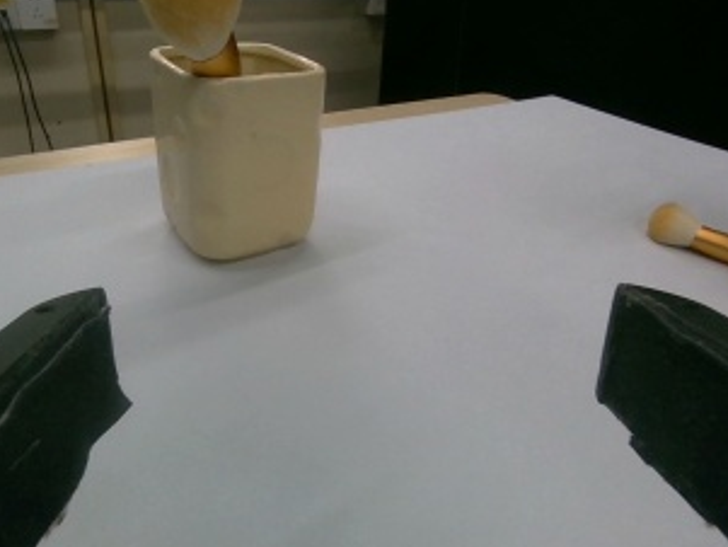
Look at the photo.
[request] Depth check: which is nearer the camera, the point at (470, 226) or the cup at (240, 153)?
[reply] the cup at (240, 153)
[request] Depth check: which is nearer the camera, the point at (18, 6) or the point at (95, 272)?
[reply] the point at (95, 272)
[request] Depth check: which is nearer the camera, the point at (158, 298) or the point at (509, 499)?
[reply] the point at (509, 499)
